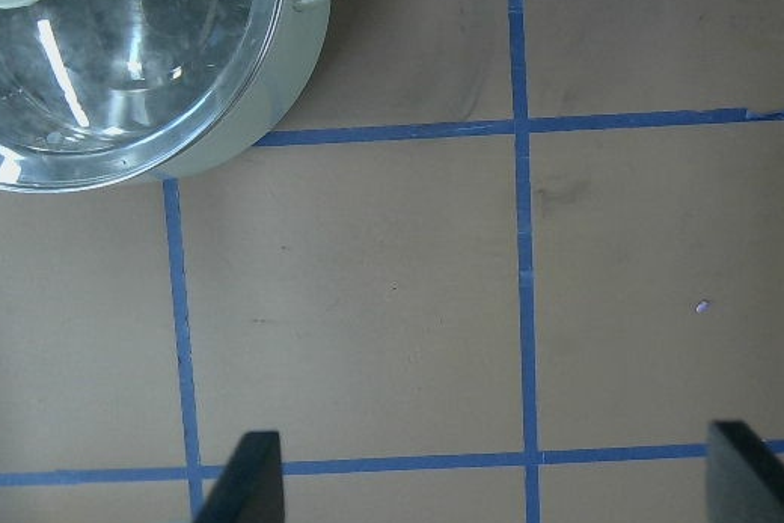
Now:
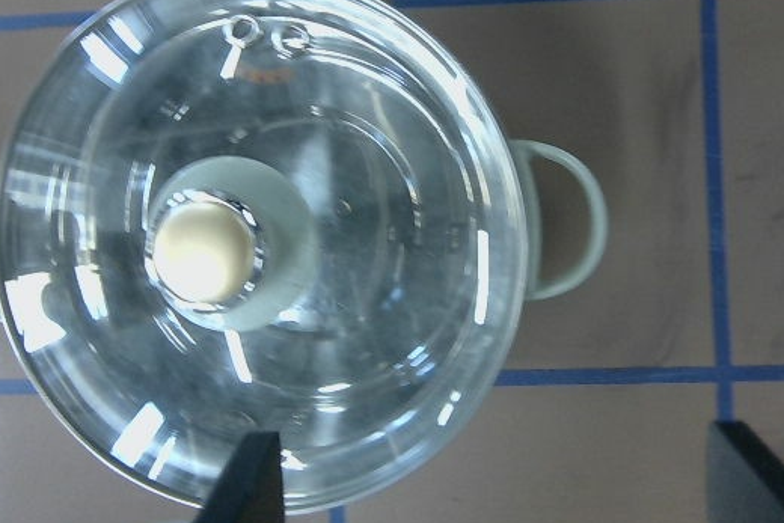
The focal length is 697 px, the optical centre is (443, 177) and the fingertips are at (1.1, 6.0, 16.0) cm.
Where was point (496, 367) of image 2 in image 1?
[266, 58]
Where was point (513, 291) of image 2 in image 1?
out of view
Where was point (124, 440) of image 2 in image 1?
out of view
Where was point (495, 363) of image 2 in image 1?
[256, 48]
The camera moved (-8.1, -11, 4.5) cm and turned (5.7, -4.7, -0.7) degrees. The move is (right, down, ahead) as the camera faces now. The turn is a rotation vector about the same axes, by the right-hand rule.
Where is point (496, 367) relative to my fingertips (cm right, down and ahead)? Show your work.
Match in image 1: (266, 58)
Lens distortion: small
Without the rotation = (266, 58) rotated by (-5.7, 4.7, 0.7) degrees = (329, 128)
Disparity in y = 128 - 367 = -239 px
Pixels from centre = 128 - 177 = -49 px
Depth = (focal length * move down - pixels from centre * move ahead) / disparity = (697 * (-11) - (-49) * 4.5) / (-239) = (-7667 - (-220.5)) / (-239) = -7446.5 / (-239) = 31.2 cm
Right of the camera = (x - centre x) * depth / focal length = (496 - 443) * 31.2 / 697 = 2.4 cm
Down from the camera = (y - centre y) * depth / focal length = (367 - 177) * 31.2 / 697 = 8.5 cm
From the fingertips = (right, down, depth) - fingertips = (2.4, 8.5, 31.2) - (1.1, 6.0, 16.0) = (1.3, 2.5, 15.2) cm
If I closed now, would that point be between the fingertips? no
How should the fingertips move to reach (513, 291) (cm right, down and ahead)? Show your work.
Match in image 1: out of view, so can't triangulate
Depth ≈ 30.6 cm
Right of the camera = (x - centre x) * depth / focal length = (513 - 443) * 30.6 / 697 = 3.1 cm
Down from the camera = (y - centre y) * depth / focal length = (291 - 177) * 30.6 / 697 = 5.0 cm
From the fingertips = (right, down, depth) - fingertips = (3.1, 5.0, 30.6) - (1.1, 6.0, 16.0) = (2.0, -1.0, 14.6) cm
If I closed now, would that point be between the fingertips? no
